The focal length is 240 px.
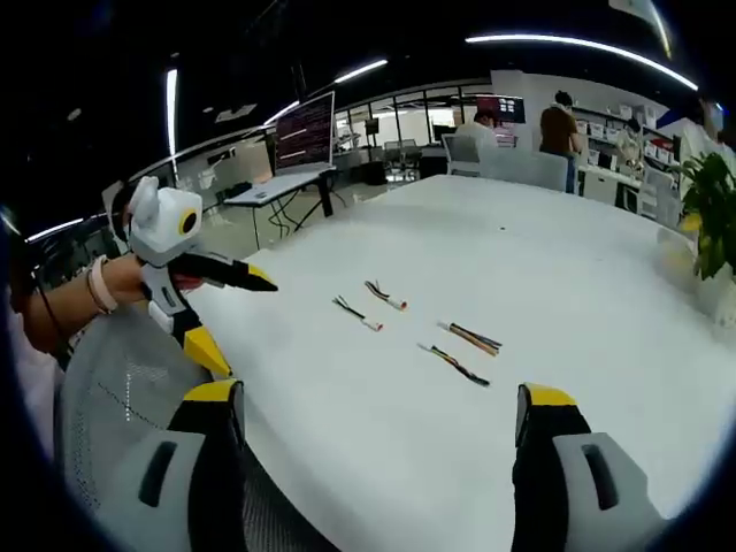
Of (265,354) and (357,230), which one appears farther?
(357,230)

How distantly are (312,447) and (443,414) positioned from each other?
122 millimetres

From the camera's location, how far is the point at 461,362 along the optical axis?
9.16 inches

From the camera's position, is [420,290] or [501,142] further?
[501,142]

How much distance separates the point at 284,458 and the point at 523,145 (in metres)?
3.98

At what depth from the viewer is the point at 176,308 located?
0.17m

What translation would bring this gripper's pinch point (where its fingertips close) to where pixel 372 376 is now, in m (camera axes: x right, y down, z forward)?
(-0.014, 0.044, 0.111)

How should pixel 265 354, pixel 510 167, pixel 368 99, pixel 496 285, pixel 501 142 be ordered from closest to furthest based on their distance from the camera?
1. pixel 265 354
2. pixel 496 285
3. pixel 510 167
4. pixel 501 142
5. pixel 368 99

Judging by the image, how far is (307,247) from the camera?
559mm

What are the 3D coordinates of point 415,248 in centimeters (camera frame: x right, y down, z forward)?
(7.9, -6.2, 46.5)

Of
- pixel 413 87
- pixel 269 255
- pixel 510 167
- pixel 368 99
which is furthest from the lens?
pixel 368 99

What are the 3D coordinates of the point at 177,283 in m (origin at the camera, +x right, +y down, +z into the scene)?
(-0.223, 0.003, 0.208)

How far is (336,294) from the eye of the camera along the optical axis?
373 millimetres

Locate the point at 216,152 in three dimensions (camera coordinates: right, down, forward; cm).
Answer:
(-359.0, -292.1, 408.8)

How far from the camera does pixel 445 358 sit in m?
0.24

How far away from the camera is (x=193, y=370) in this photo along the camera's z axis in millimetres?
237

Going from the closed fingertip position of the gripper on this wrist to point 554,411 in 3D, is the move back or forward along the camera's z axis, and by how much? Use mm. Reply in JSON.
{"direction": "back", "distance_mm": 58}

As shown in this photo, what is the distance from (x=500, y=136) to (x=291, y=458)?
11.514ft

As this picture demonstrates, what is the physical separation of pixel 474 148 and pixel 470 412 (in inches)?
90.35

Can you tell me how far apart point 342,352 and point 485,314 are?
18.3cm

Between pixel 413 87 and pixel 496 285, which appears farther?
pixel 413 87

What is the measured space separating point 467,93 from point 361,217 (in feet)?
17.46

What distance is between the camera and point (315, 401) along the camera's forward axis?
219 millimetres

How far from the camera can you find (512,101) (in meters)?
2.02

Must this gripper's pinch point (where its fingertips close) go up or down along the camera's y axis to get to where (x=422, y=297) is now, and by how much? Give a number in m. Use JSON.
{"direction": "up", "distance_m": 0.032}

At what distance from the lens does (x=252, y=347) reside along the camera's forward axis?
0.963 feet

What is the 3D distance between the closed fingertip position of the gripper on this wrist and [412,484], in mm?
105
